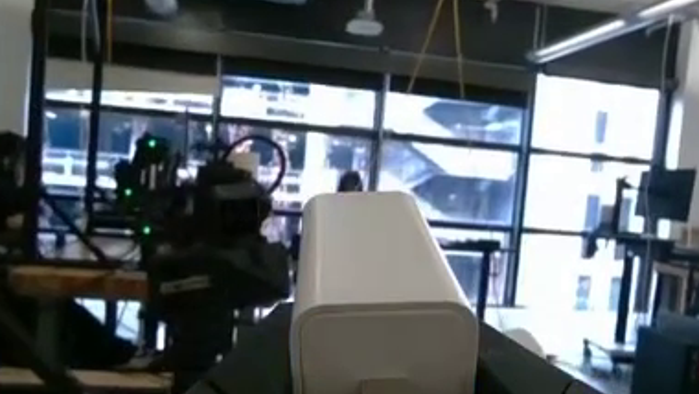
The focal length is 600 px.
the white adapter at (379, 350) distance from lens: 3 inches
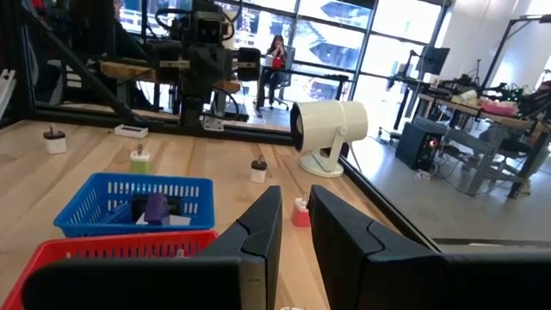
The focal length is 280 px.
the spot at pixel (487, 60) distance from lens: 138 inches
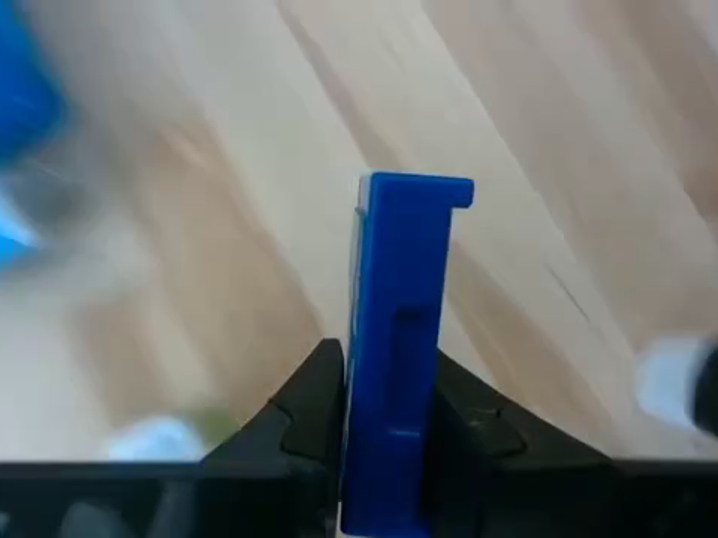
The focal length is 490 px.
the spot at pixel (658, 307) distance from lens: 7 inches
